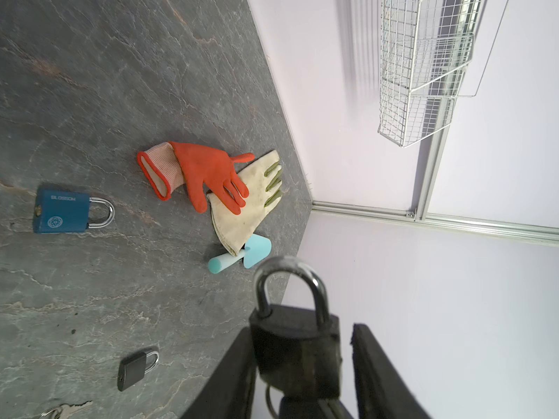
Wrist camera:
additional distance the small black padlock @ (135, 369) beyond the surface at (34, 93): 10.1 cm
the surface at (247, 276) camera range: 55.5 cm
distance camera to the surface at (483, 338): 57.5 cm
the surface at (436, 294) or the surface at (133, 295) farther away: the surface at (436, 294)
the surface at (411, 328) depth value: 63.6 cm
